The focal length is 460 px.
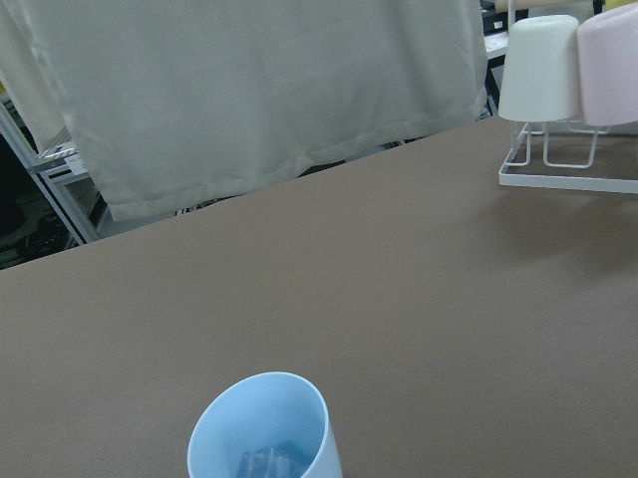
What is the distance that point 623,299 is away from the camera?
34.1 centimetres

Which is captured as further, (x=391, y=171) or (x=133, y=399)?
(x=391, y=171)

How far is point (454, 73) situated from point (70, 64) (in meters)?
0.890

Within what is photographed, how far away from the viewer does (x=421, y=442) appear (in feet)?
0.965

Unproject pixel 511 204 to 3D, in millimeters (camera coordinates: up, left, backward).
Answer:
(38, -195, -470)

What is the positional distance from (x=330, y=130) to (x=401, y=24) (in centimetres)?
29.8

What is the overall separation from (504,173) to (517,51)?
0.137m

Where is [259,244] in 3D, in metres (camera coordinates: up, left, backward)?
(-0.003, 0.069, -0.534)

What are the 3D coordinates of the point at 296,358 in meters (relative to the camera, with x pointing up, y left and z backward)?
(-0.096, 0.019, -0.381)

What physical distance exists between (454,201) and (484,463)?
29.1 cm

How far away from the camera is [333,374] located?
35.6 cm

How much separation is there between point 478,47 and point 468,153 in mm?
701

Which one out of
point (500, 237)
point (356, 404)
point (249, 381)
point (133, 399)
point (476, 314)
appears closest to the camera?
point (249, 381)

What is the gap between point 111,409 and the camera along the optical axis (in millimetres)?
389

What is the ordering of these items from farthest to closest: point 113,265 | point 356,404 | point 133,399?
point 113,265, point 133,399, point 356,404

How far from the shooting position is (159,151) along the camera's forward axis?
1.152 meters

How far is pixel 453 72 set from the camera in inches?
44.57

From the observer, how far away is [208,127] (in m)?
1.138

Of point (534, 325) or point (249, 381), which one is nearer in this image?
point (249, 381)

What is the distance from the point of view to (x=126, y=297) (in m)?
0.520

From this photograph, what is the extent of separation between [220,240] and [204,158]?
666 mm

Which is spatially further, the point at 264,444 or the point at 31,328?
the point at 31,328

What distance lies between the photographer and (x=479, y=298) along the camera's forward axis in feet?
1.245
